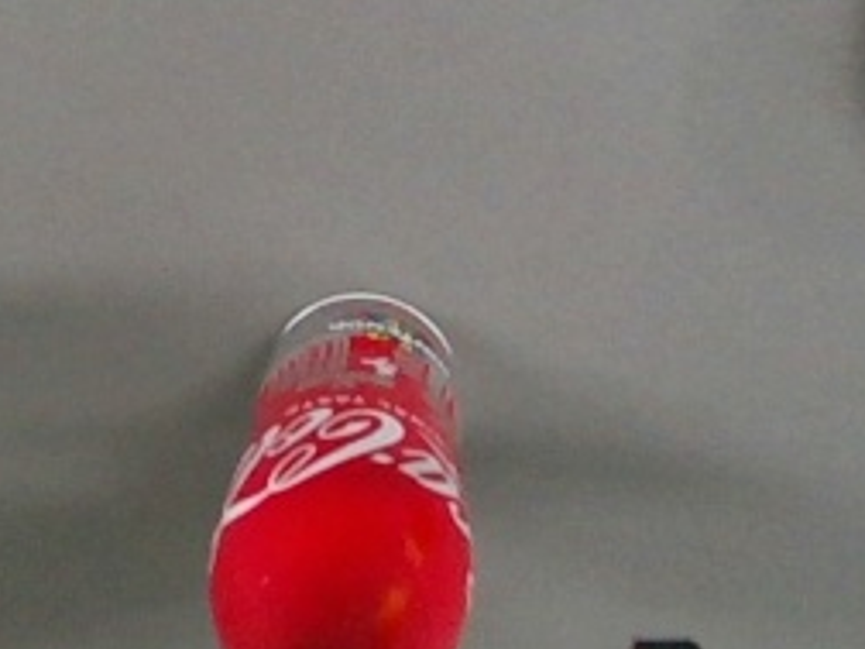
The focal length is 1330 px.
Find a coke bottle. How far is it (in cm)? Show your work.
Pixel: (344, 616)
Endpoints: (211, 612), (468, 612)
Size in the image = 468 - 211 = 257 px
Actual size ≈ 4.4 cm
Distance = focal length · actual size / size in the image = 1330 · 4.4 / 257 = 22.8 cm
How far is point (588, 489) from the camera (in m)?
0.366
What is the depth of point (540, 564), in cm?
37.1
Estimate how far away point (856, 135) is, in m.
0.341
